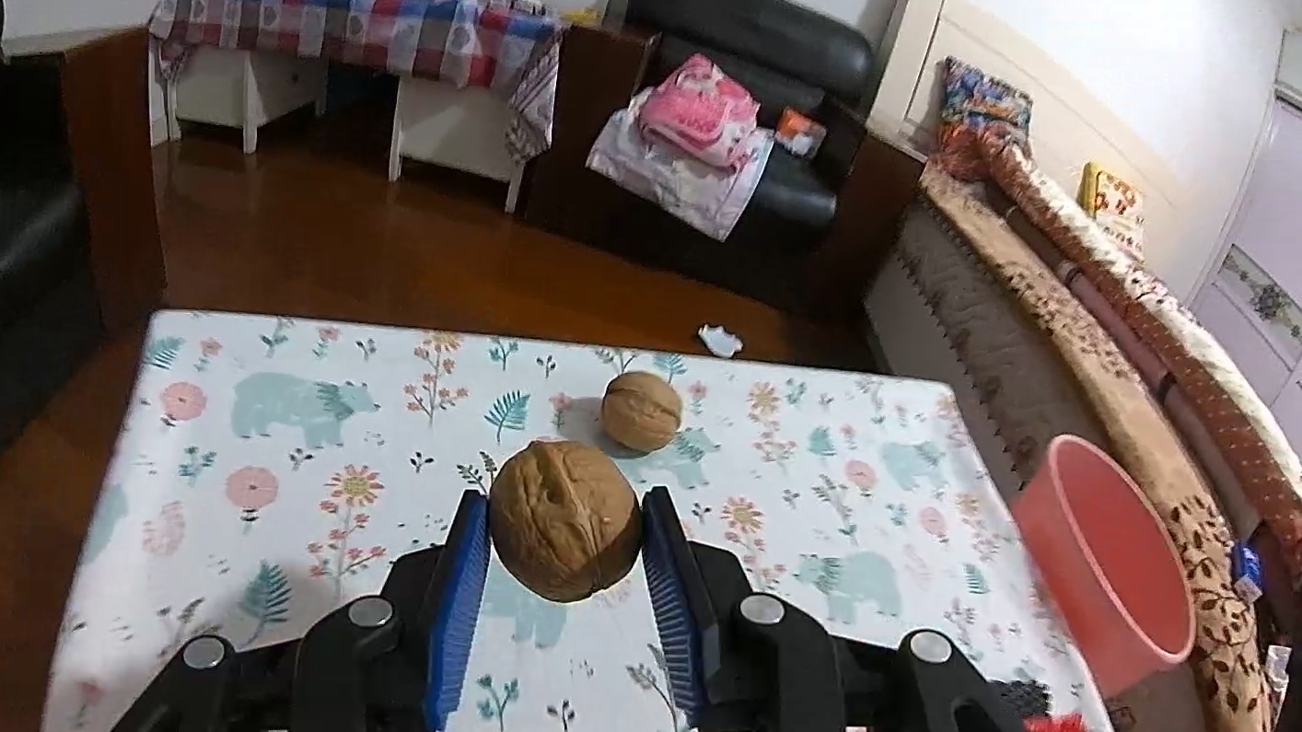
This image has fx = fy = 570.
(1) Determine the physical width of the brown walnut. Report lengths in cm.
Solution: 3.2cm.
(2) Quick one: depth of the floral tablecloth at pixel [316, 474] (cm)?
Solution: 21.2cm.
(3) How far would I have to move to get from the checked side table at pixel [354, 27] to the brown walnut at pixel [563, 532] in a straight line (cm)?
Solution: 149.2cm.
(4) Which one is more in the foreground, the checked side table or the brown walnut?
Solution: The brown walnut.
